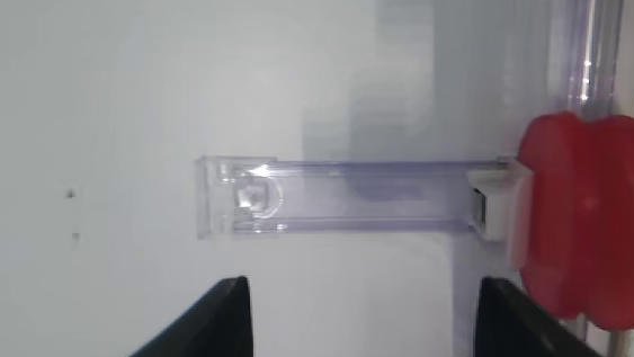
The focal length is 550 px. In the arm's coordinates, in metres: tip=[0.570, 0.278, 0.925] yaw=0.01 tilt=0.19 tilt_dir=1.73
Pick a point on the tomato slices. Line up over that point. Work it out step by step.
Tomato slices: pixel (603, 222)
Spot straight below the gripper: (370, 175)
Offset right in the picture: about 0.078 m
Offset up in the picture: about -0.003 m
Picture right, in the arm's axes = (cos(yaw), sin(yaw)) = (cos(0.01), sin(0.01)) = (1.000, 0.010)
Picture up, in the arm's axes = (-sin(yaw), cos(yaw)) = (-0.010, 1.000)
Move = offset right * picture right + offset up * picture up = 0.078 * (1.000, 0.010) + (-0.003) * (-0.010, 1.000) = (0.078, -0.002) m
New position = tip + move = (0.570, 0.278) + (0.078, -0.002) = (0.648, 0.276) m
Length of the move = sqrt(0.078^2 + (-0.002)^2) = 0.078 m
Lined up before moving (within 0.02 m)? 0.078 >= 0.02, so no
